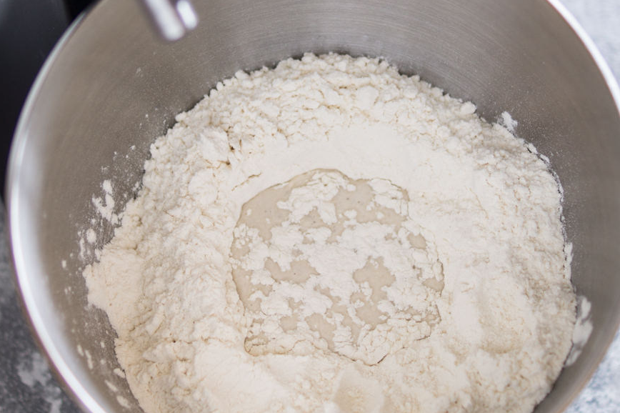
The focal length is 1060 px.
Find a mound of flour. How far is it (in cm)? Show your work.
Location: (338, 282)
Endpoints: (86, 274), (574, 295)
Apparent span = √((574 - 86)² + (295 - 274)²) = 488 px
True span ≈ 19.7 cm
Distance from the camera = focal length · true span / apparent span = 1060 · 19.7 / 488 = 42.8 cm
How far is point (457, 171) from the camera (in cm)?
44.2
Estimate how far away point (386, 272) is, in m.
0.43
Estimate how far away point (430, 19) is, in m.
0.45
